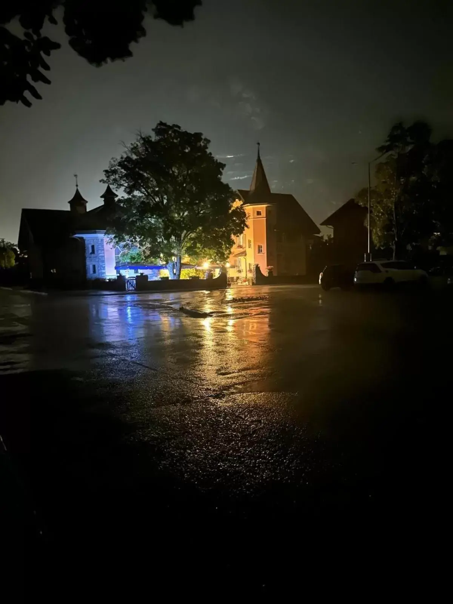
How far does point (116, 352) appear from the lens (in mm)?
10297

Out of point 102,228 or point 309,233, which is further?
point 309,233

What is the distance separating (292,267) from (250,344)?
166 ft

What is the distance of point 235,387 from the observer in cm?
697

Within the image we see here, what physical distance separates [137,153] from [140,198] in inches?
171

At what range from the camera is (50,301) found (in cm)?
3100

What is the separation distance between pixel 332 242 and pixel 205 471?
59746 millimetres

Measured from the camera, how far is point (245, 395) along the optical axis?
21.2 feet

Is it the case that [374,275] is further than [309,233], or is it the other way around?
[309,233]

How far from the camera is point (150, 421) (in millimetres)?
5465

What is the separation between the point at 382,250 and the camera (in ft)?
163

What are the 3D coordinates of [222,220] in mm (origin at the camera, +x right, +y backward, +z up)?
(-417, -44375, 7848)

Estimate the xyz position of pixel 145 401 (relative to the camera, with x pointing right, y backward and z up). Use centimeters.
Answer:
(-110, -632, -137)

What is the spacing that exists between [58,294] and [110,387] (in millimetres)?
35178

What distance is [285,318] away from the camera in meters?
16.0

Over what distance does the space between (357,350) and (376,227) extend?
1299 inches

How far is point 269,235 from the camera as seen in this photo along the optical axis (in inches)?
2243

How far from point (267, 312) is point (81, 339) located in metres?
8.14

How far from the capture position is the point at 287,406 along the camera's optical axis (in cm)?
589

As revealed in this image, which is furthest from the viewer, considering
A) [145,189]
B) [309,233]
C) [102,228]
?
[309,233]

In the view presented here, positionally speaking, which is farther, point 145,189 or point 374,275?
point 145,189

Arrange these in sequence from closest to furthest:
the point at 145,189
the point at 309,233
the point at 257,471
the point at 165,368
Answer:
the point at 257,471 → the point at 165,368 → the point at 145,189 → the point at 309,233

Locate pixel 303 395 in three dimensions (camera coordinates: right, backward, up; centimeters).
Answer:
(106, -638, -129)
